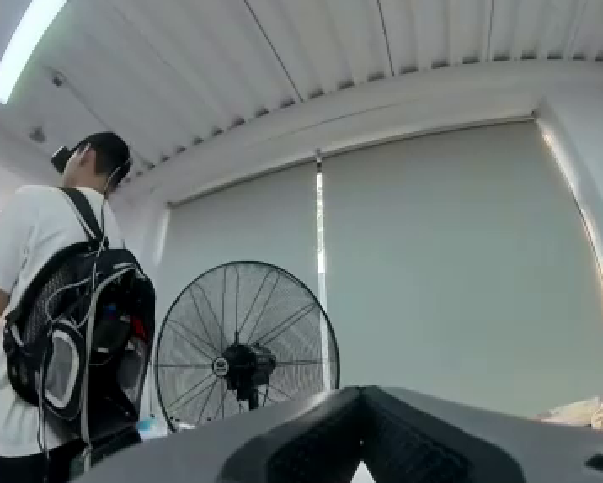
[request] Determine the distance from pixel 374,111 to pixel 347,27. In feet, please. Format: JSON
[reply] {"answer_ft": 2.0}
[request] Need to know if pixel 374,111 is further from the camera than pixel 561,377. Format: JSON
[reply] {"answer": true}
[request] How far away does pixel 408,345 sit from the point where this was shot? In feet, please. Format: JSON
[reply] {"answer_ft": 4.1}
